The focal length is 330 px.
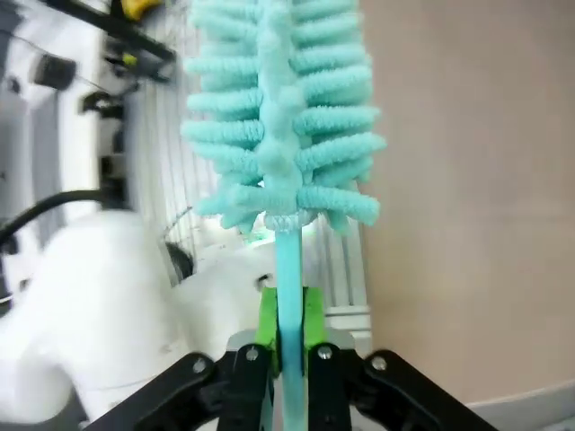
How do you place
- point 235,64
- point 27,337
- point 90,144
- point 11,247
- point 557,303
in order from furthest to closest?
1. point 11,247
2. point 90,144
3. point 557,303
4. point 27,337
5. point 235,64

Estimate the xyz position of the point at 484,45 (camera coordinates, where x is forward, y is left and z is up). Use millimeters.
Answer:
(310, -246, 222)

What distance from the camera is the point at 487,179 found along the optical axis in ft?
1.07

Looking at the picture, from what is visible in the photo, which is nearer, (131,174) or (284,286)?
(284,286)

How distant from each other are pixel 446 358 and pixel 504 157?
0.26 m

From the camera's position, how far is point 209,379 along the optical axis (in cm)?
9.0

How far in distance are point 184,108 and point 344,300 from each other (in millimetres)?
483

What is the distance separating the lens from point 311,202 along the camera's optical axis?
0.10 m

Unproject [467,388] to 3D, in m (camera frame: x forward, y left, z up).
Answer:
(0.343, -0.238, -0.220)

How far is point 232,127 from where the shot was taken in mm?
103

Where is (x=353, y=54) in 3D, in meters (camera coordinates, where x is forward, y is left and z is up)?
(0.099, -0.022, 0.057)

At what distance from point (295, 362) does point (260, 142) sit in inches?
3.31

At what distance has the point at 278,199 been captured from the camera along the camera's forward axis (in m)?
0.10

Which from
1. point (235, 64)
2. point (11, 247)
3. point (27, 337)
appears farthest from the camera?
point (11, 247)

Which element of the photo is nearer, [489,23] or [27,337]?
[27,337]

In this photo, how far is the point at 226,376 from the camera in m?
0.09

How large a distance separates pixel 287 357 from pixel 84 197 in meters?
0.64

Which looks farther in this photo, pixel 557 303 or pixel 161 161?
pixel 161 161

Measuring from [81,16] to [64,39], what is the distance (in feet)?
1.62

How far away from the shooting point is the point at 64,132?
60.2 centimetres

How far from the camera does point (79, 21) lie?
594 millimetres

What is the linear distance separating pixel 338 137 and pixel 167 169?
594mm

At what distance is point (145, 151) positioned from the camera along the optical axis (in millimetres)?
645
